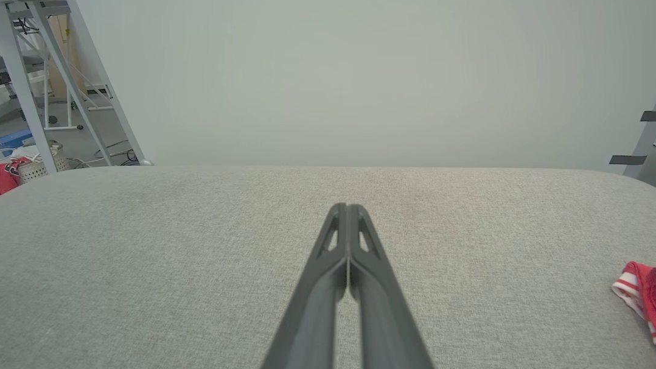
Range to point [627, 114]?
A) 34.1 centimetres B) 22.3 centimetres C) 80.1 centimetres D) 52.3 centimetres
D
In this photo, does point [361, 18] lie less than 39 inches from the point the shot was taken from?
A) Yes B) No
A
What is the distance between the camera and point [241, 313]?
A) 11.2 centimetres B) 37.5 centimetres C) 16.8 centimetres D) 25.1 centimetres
D
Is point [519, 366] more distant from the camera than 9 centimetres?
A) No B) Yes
B
